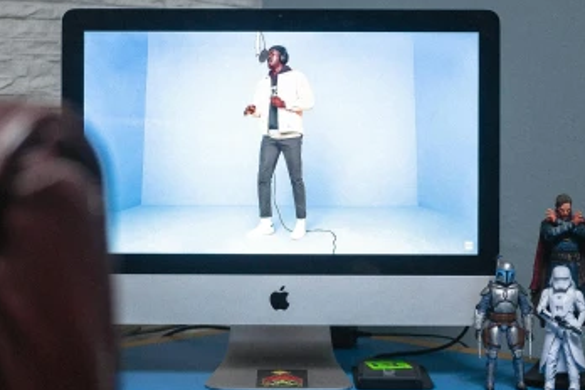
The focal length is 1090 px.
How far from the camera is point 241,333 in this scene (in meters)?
1.60

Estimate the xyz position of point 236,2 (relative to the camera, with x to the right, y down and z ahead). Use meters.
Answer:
(-0.11, -0.38, 2.16)

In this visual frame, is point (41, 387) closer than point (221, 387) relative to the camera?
Yes

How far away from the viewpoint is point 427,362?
1.61 metres

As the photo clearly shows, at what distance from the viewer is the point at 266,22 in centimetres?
147

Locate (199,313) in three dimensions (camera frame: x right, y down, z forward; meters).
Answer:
(-0.12, 0.16, 1.46)

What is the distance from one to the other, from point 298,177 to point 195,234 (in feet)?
0.52

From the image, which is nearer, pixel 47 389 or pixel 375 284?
pixel 47 389

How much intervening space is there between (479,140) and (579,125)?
1.36 ft

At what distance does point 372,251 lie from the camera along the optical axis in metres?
1.47

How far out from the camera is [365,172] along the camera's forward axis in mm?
1475

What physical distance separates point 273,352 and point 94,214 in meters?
1.18

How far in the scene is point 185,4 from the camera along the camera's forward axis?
6.81 ft

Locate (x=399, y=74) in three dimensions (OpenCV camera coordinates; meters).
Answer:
(0.14, -0.16, 1.47)

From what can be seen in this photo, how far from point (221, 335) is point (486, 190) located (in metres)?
0.55

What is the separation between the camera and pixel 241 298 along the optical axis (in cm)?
146

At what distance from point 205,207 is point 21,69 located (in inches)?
22.9

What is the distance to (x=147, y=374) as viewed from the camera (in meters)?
1.51

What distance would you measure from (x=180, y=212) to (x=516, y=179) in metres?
0.68

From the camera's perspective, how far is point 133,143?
147 cm

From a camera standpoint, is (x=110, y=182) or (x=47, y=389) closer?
(x=47, y=389)
